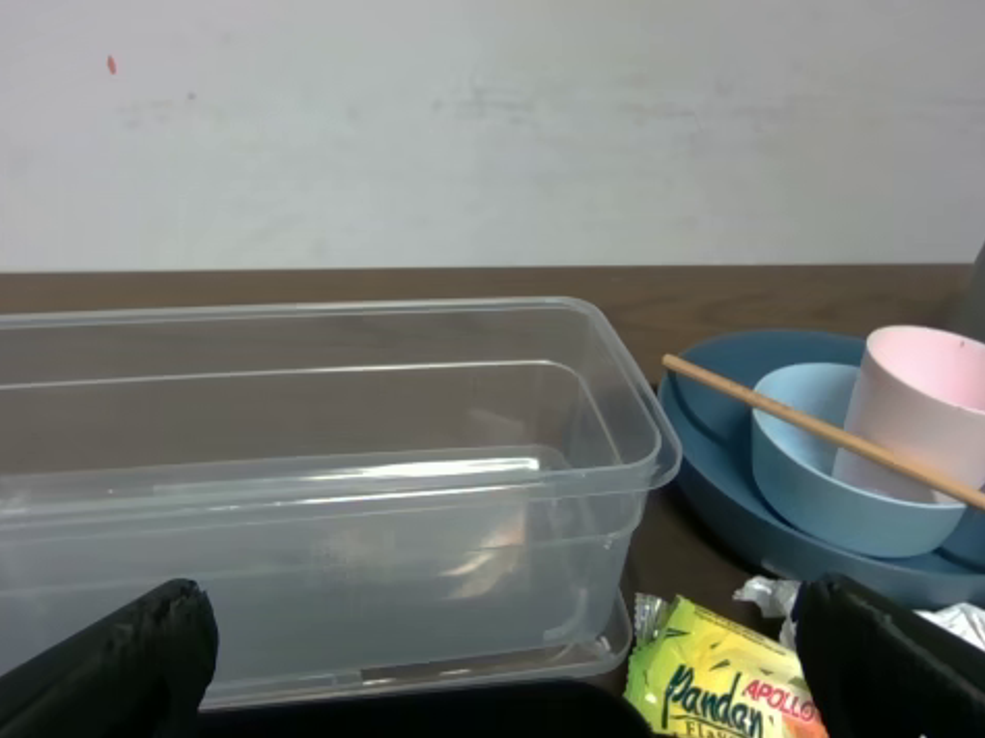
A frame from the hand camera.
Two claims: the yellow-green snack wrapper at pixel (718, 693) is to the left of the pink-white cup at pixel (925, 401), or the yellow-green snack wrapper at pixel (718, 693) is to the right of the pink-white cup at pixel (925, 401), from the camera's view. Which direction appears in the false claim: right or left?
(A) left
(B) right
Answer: (B) right
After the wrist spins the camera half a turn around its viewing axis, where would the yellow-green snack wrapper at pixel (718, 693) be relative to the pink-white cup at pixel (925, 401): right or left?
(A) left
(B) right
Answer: (B) right
